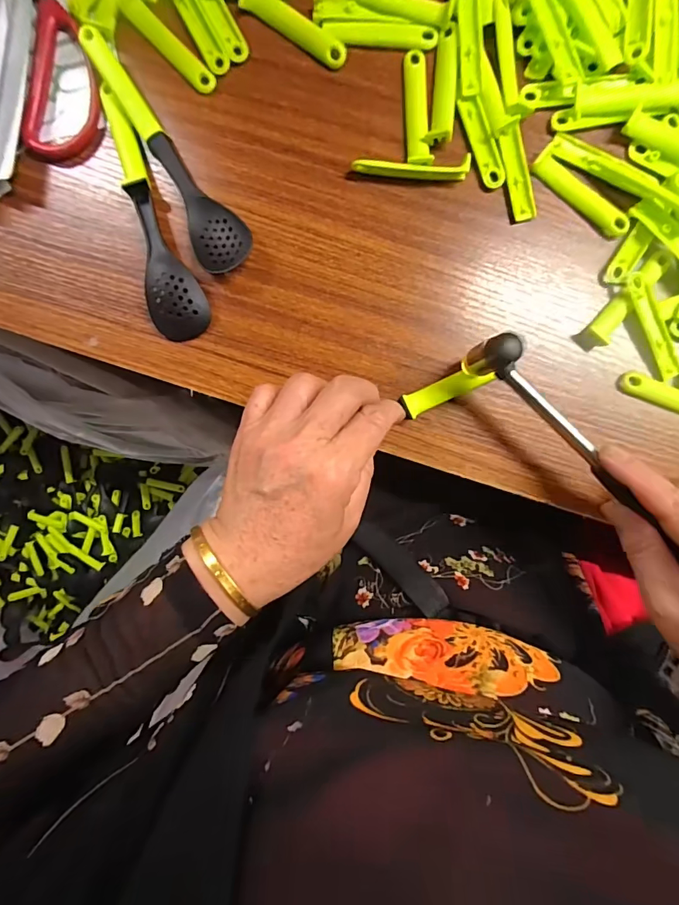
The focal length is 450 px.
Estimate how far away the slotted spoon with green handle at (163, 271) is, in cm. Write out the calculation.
Endpoints: (99, 88), (203, 332)
True size ≈ 18.0 cm
Apparent size = √((203 − 99)² + (332 − 88)²) = 265 px
Distance from the camera = focal length × true size ÷ apparent size = 450 × 18.0 ÷ 265 = 30.6 cm
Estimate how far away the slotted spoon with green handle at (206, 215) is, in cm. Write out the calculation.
Endpoints: (87, 23), (223, 274)
True size ≈ 19.4 cm
Apparent size = √((223 − 87)² + (274 − 23)²) = 285 px
Distance from the camera = focal length × true size ÷ apparent size = 450 × 19.4 ÷ 285 = 30.6 cm
